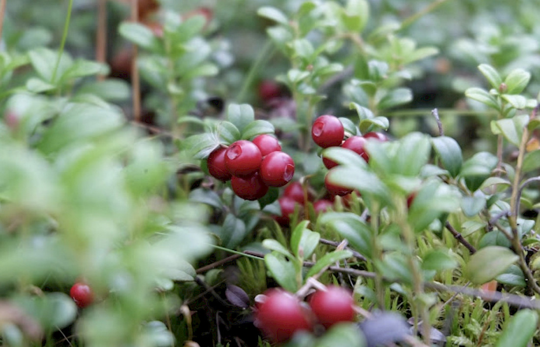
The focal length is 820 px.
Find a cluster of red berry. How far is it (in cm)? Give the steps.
Position in the image: (300, 313)
Edges: (255, 319), (353, 303)
Apparent span = √((353 − 255)² + (319 − 303)²) = 99 px
Actual span ≈ 1.5 cm
Distance = focal length × actual span ÷ apparent span = 820 × 1.5 ÷ 99 = 12.4 cm
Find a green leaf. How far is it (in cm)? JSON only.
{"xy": [489, 264], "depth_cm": 13.8}
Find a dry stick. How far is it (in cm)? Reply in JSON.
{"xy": [460, 238], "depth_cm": 14.9}
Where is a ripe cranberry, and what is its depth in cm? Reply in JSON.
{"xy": [281, 315], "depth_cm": 11.9}
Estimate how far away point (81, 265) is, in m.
0.110
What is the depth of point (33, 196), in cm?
10.5
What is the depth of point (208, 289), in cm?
15.4
